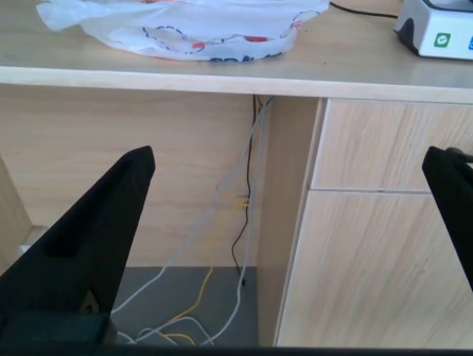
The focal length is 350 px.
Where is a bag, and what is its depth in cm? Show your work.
Pixel: (192, 16)
Edge pixels: (39, 17), (313, 17)
Span in the image = 313 − 39 = 274 px
Physical span ≈ 29.0 cm
Depth = focal length × physical span ÷ span in the image = 350 × 29.0 ÷ 274 = 37.0 cm
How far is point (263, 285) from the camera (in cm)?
95.1
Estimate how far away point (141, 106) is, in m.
0.881
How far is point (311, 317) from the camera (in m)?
0.645
